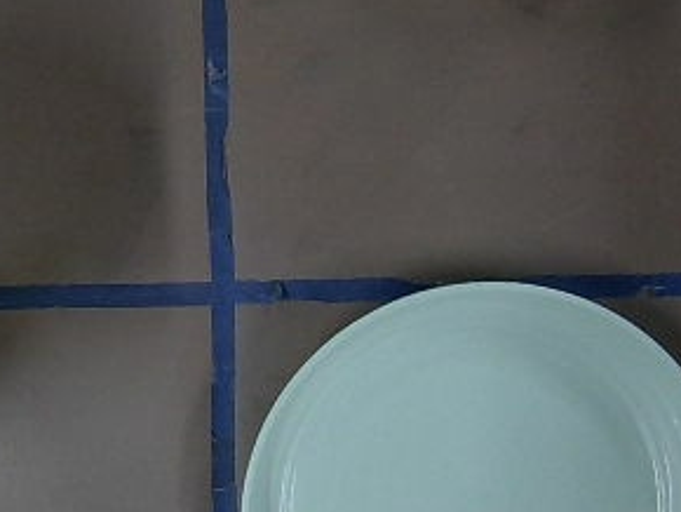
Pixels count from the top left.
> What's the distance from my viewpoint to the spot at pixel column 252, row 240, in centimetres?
46.2 cm
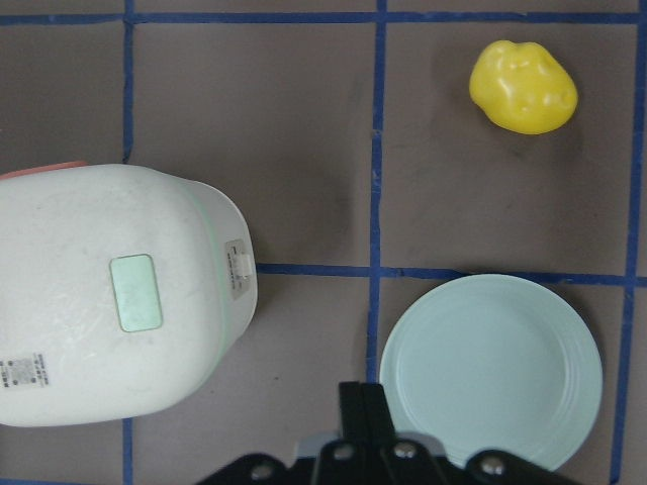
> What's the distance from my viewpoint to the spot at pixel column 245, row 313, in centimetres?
38.7 cm
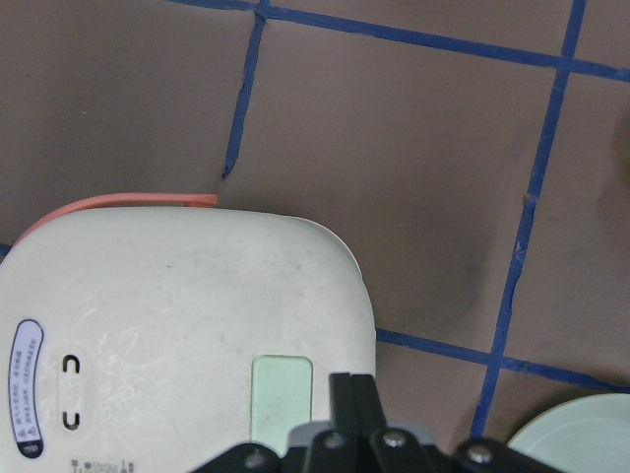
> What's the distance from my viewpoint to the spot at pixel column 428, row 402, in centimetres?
37.5 cm
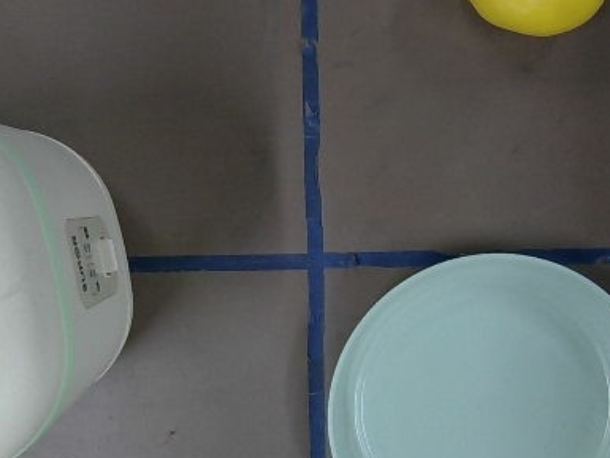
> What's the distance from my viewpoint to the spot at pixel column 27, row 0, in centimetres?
46.0 cm
